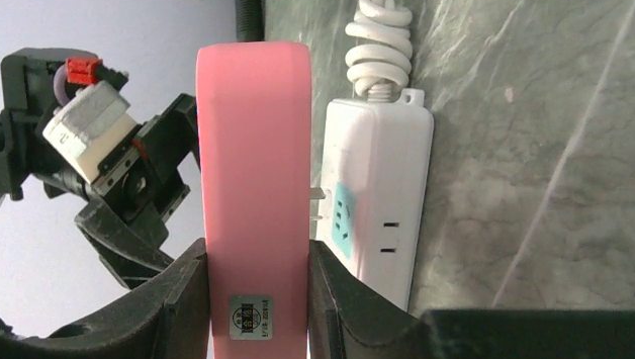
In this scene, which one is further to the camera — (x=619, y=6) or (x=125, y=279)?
(x=125, y=279)

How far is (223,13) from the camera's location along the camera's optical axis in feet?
2.56

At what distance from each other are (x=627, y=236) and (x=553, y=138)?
37 mm

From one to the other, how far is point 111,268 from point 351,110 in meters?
0.22

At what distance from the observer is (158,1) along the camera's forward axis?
747 mm

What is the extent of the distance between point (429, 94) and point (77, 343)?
0.19m

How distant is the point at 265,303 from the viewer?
129 millimetres

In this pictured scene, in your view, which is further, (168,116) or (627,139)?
(168,116)

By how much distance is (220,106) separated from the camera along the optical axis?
11.2 cm

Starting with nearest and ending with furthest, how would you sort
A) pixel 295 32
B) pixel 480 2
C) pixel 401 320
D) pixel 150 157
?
1. pixel 401 320
2. pixel 480 2
3. pixel 150 157
4. pixel 295 32

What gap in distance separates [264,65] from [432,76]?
0.12 m

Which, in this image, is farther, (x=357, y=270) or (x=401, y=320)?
(x=357, y=270)

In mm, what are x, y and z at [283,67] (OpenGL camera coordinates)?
(-9, 28, -112)

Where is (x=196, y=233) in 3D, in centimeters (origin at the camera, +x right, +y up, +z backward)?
(-22.8, -10.0, -80.5)

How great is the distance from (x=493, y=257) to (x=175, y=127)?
0.26 metres

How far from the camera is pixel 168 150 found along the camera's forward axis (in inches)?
13.56

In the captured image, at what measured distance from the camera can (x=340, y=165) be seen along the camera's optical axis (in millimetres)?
244

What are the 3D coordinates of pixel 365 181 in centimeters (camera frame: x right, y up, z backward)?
(2.2, -0.1, -21.1)

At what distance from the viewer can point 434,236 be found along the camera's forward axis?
207 mm

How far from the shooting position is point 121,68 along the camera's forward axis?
74.1cm

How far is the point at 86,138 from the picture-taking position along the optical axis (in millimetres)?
271

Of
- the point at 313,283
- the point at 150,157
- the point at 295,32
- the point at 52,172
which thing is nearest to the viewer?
the point at 313,283
